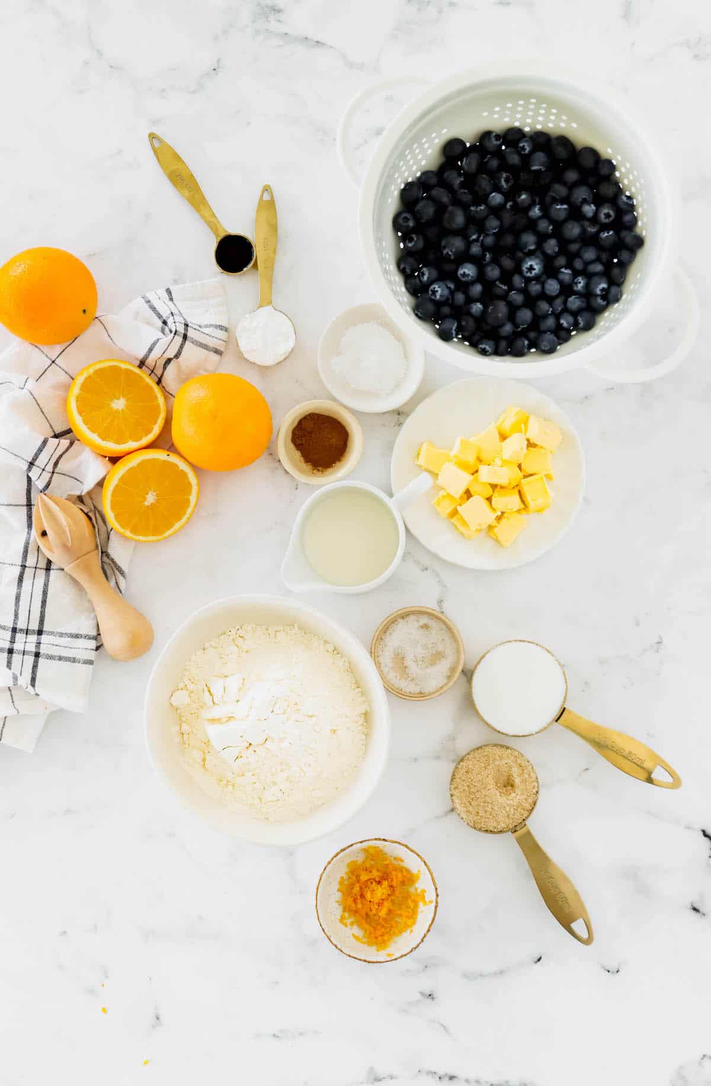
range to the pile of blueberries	647mm
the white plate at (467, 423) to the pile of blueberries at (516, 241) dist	145mm
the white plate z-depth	738mm
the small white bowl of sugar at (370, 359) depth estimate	718mm
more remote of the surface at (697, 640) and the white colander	the surface at (697, 640)
